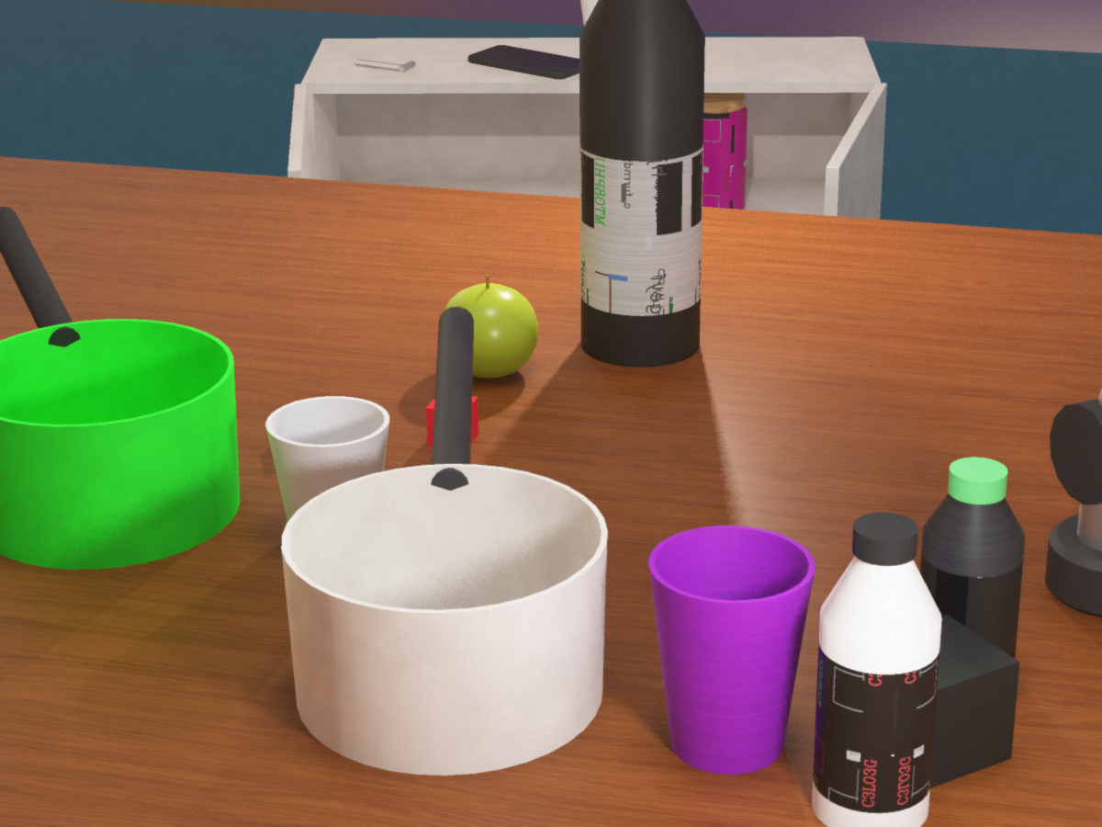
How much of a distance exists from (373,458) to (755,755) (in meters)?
0.32

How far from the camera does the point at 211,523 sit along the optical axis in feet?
4.48

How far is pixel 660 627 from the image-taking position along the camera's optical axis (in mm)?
1107

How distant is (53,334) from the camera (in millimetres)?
1433

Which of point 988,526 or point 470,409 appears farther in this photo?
point 470,409

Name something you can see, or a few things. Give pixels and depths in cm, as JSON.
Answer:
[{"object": "cup", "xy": [729, 641], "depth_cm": 108.1}]

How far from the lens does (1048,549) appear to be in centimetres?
128.7

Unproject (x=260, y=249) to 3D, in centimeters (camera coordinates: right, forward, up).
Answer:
(-24.1, 184.7, 13.6)

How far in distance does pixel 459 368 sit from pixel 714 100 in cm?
144.2

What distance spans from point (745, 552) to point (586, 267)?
1.634 ft

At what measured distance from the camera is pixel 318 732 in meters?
1.15

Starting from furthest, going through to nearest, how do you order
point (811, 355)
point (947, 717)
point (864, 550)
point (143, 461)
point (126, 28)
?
point (126, 28)
point (811, 355)
point (143, 461)
point (947, 717)
point (864, 550)

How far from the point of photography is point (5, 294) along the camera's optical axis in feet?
5.76

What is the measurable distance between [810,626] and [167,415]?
39.5 cm

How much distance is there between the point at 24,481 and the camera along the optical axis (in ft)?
4.31

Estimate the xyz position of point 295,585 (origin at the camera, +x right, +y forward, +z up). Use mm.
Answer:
(-130, 1128, -87)

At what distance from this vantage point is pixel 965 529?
3.793 feet

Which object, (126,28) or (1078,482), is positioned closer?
(1078,482)
